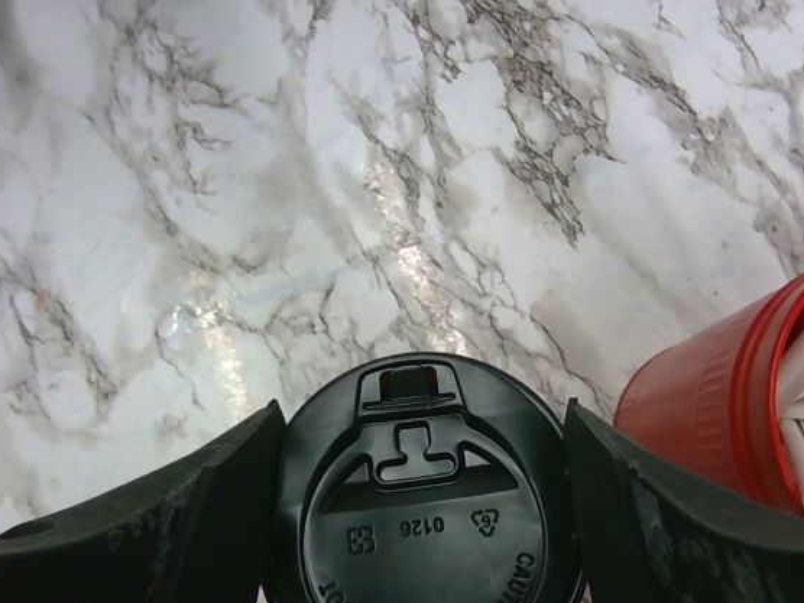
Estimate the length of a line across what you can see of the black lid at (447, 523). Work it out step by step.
True span ≈ 6.9 cm
Edge pixels: (275, 523), (573, 523)
Apparent span = 573 − 275 = 298 px
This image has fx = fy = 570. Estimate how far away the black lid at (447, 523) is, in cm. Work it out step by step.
Depth = focal length × true span ÷ apparent span = 570 × 6.9 ÷ 298 = 13.2 cm
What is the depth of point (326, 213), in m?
0.317
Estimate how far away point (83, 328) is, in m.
0.307
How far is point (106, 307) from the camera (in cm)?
30.9
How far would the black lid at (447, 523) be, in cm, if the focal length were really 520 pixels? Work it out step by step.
Depth = focal length × true span ÷ apparent span = 520 × 6.9 ÷ 298 = 12.0 cm
